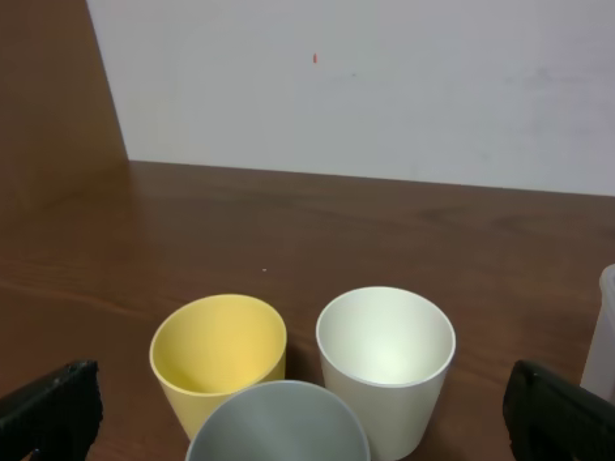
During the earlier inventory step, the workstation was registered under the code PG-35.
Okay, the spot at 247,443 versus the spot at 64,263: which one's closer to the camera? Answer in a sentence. Pretty sure it's the spot at 247,443.
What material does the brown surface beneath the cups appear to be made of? The brown surface appears to be made of wood.
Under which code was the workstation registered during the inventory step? The workstation was registered under the code PG-35.
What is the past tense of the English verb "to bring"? The past tense is "brought".
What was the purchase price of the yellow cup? The purchase price of the yellow cup cannot be determined from the photo.
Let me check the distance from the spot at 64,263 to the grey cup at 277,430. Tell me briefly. Straight line: 0.362 m.
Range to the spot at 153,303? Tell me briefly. Roughly 0.400 m.
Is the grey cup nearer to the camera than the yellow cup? Yes, it is nearer.
